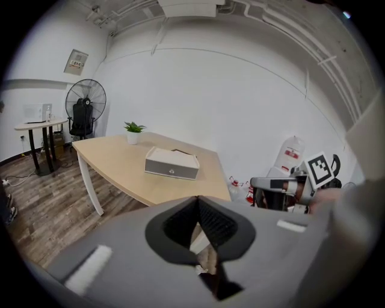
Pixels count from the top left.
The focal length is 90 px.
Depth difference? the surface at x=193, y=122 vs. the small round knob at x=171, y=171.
About 75.6 cm.
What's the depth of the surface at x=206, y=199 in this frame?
About 10.1 cm.
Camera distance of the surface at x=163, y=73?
About 103.3 cm.
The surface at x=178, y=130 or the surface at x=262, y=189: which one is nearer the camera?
The surface at x=262, y=189.
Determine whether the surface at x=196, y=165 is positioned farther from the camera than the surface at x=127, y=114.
No.
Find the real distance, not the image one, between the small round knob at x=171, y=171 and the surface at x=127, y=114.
About 156.5 cm.
